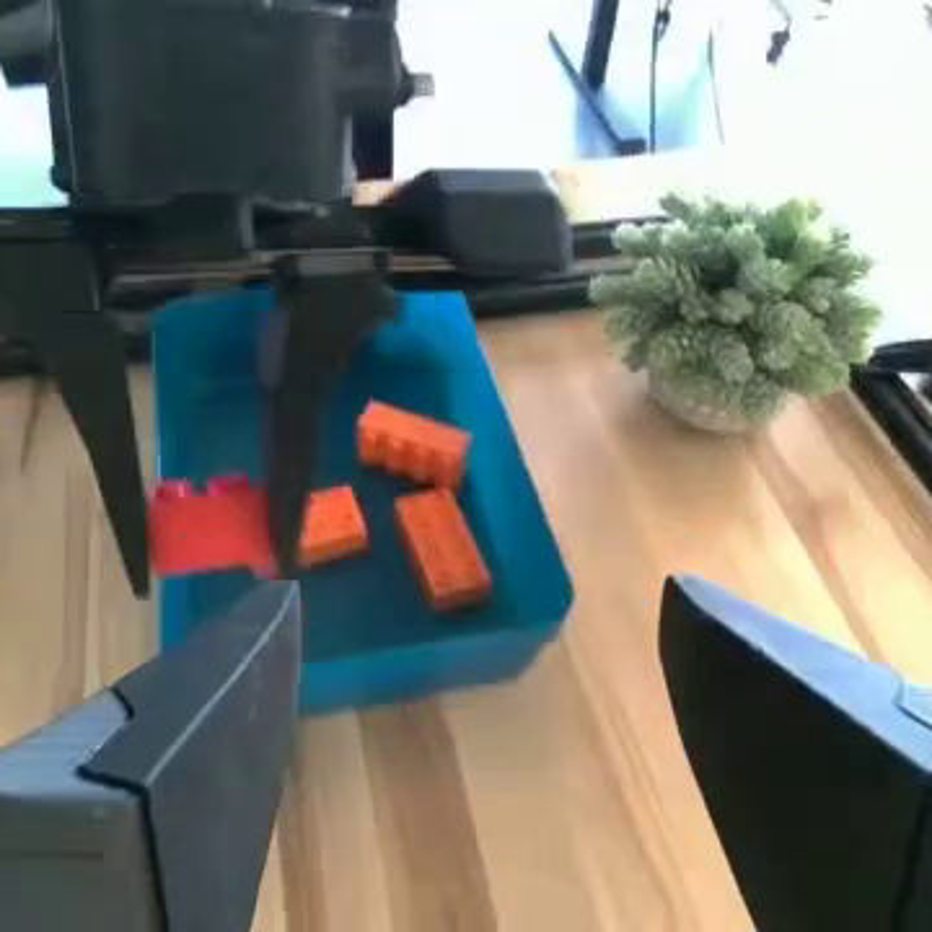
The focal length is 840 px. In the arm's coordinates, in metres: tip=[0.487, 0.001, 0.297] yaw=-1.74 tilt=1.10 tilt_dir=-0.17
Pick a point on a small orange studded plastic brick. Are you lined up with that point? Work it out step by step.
Small orange studded plastic brick: pixel (449, 560)
Going straight down, the gripper lands: below the picture
Gap right in the picture: about 0.010 m
Gap up in the picture: about 0.206 m
Picture right, in the arm's axes = (cos(yaw), sin(yaw)) = (cos(-1.74), sin(-1.74)) = (-0.168, -0.986)
Picture up, in the arm's axes = (-sin(yaw), cos(yaw)) = (0.986, -0.168)
Move = gap right * picture right + gap up * picture up = 0.010 * (-0.168, -0.986) + 0.206 * (0.986, -0.168) = (0.201, -0.044) m
Target = tip + move = (0.487, 0.001) + (0.201, -0.044) = (0.688, -0.043) m
Length of the move = sqrt(0.201^2 + (-0.044)^2) = 0.206 m
Lined up (within 0.02 m)? 0.206 >= 0.02, so no
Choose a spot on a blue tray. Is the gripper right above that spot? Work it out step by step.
Blue tray: pixel (384, 661)
Going straight down, the gripper lands: below the picture
Gap right in the picture: about -0.022 m
Gap up in the picture: about 0.127 m
Picture right, in the arm's axes = (cos(yaw), sin(yaw)) = (cos(-1.74), sin(-1.74)) = (-0.168, -0.986)
Picture up, in the arm's axes = (-sin(yaw), cos(yaw)) = (0.986, -0.168)
Move = gap right * picture right + gap up * picture up = -0.022 * (-0.168, -0.986) + 0.127 * (0.986, -0.168) = (0.129, 0.000) m
Target = tip + move = (0.487, 0.001) + (0.129, 0.000) = (0.616, 0.001) m
Length of the move = sqrt(0.129^2 + 0.000^2) = 0.129 m
Lined up (within 0.02 m)? 0.129 >= 0.02, so no
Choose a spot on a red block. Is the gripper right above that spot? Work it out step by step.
Red block: pixel (205, 526)
Going straight down, the gripper lands: below the picture
Gap right in the picture: about -0.065 m
Gap up in the picture: about 0.080 m
Picture right, in the arm's axes = (cos(yaw), sin(yaw)) = (cos(-1.74), sin(-1.74)) = (-0.168, -0.986)
Picture up, in the arm's axes = (-sin(yaw), cos(yaw)) = (0.986, -0.168)
Move = gap right * picture right + gap up * picture up = -0.065 * (-0.168, -0.986) + 0.080 * (0.986, -0.168) = (0.090, 0.051) m
Target = tip + move = (0.487, 0.001) + (0.090, 0.051) = (0.577, 0.052) m
Length of the move = sqrt(0.090^2 + 0.051^2) = 0.103 m
Lined up (within 0.02 m)? 0.103 >= 0.02, so no
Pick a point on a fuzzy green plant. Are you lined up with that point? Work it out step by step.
Fuzzy green plant: pixel (741, 322)
Going straight down, the gripper lands: below the picture
Gap right in the picture: about 0.166 m
Gap up in the picture: about 0.302 m
Picture right, in the arm's axes = (cos(yaw), sin(yaw)) = (cos(-1.74), sin(-1.74)) = (-0.168, -0.986)
Picture up, in the arm's axes = (-sin(yaw), cos(yaw)) = (0.986, -0.168)
Move = gap right * picture right + gap up * picture up = 0.166 * (-0.168, -0.986) + 0.302 * (0.986, -0.168) = (0.270, -0.214) m
Target = tip + move = (0.487, 0.001) + (0.270, -0.214) = (0.757, -0.213) m
Length of the move = sqrt(0.270^2 + (-0.214)^2) = 0.345 m
Lined up (within 0.02 m)? 0.345 >= 0.02, so no
